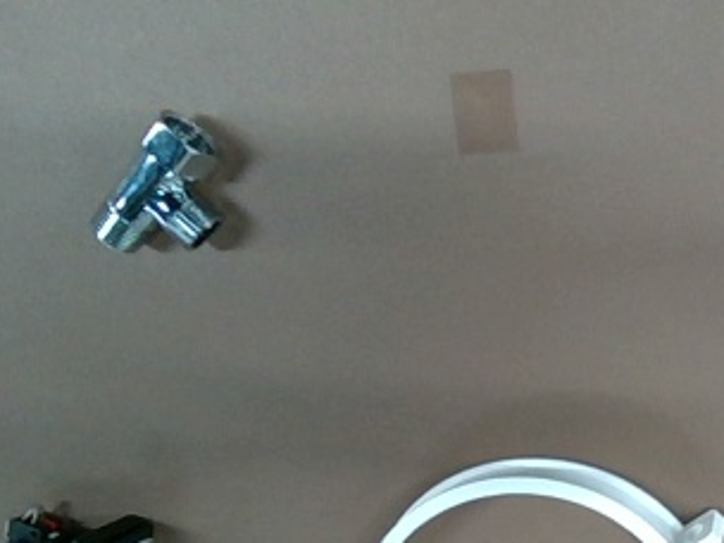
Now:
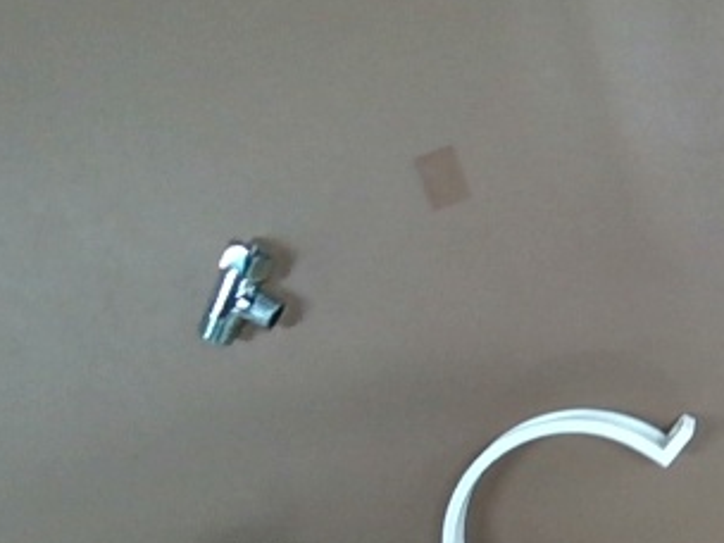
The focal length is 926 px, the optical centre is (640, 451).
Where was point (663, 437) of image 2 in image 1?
[680, 531]
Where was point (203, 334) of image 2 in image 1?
[98, 230]
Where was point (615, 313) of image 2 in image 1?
[666, 358]
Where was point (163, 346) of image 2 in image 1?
[39, 225]
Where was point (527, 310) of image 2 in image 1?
[551, 322]
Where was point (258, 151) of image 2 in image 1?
out of view
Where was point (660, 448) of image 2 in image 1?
out of view
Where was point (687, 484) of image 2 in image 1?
out of view
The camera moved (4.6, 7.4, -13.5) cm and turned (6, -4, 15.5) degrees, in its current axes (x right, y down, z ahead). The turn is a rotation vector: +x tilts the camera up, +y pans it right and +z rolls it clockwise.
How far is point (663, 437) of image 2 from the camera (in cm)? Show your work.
In image 1: (680, 531)
Lens distortion: small
With the camera's turn undone = (680, 531) rotated by (-6, 4, -15.5) degrees = (779, 607)
Shift in y = 607 - 437 = 170 px
Pixels from centre = 607 - 451 = 156 px
Depth = (focal length * move down - pixels from centre * move ahead) / shift = (926 * 7.4 - 156 * (-13.5)) / 170 = (6852.4 - (-2106)) / 170 = 8958.4 / 170 = 52.7 cm
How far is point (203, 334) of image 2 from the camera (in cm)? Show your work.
In image 1: (98, 230)
Lens distortion: small
With the camera's turn undone = (98, 230) rotated by (-6, 4, -15.5) degrees = (162, 471)
Shift in y = 471 - 334 = 137 px
Pixels from centre = 471 - 451 = 20 px
Depth = (focal length * move down - pixels from centre * move ahead) / shift = (926 * 7.4 - 20 * (-13.5)) / 137 = (6852.4 - (-270)) / 137 = 7122.4 / 137 = 52.0 cm
